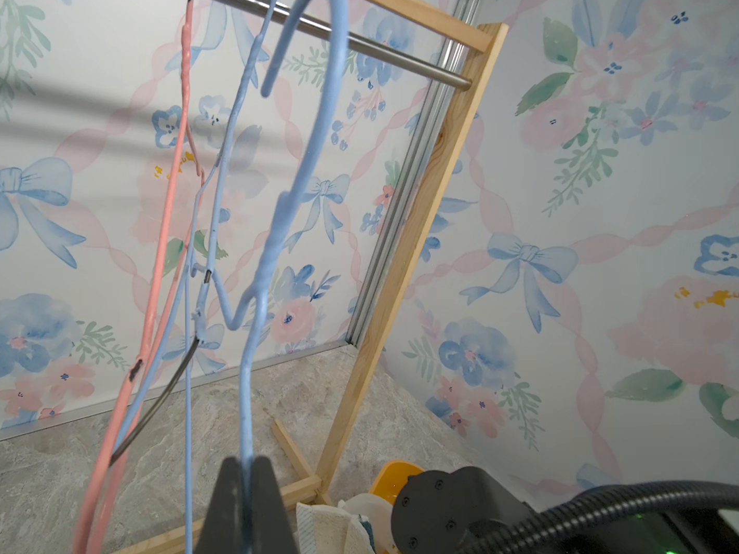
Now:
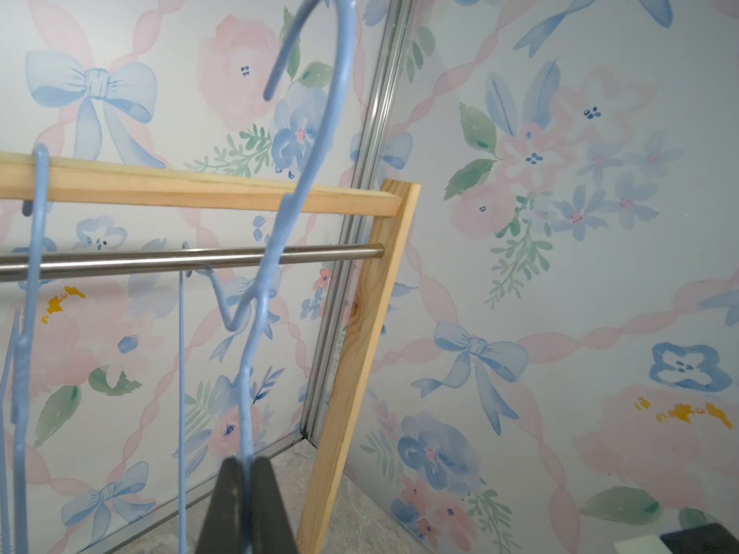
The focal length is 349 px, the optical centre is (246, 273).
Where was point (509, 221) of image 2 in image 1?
[578, 132]
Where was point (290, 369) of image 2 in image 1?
[344, 278]
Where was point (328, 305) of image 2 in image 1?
[386, 223]
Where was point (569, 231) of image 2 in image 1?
[637, 136]
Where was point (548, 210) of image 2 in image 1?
[619, 117]
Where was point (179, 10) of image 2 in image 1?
out of view
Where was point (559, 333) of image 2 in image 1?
[611, 235]
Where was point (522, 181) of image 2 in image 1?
[597, 91]
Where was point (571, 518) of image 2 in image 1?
[597, 401]
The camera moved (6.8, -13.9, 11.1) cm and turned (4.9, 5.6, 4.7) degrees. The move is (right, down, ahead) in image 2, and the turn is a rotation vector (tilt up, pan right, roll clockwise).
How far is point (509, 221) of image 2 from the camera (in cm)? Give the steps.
Match in image 1: (578, 132)
Lens distortion: small, but non-square pixels can throw off triangulation
Estimated depth ≈ 55.5 cm
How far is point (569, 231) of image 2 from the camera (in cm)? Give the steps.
Match in image 1: (637, 136)
Lens distortion: small, but non-square pixels can throw off triangulation
Estimated depth ≈ 50.2 cm
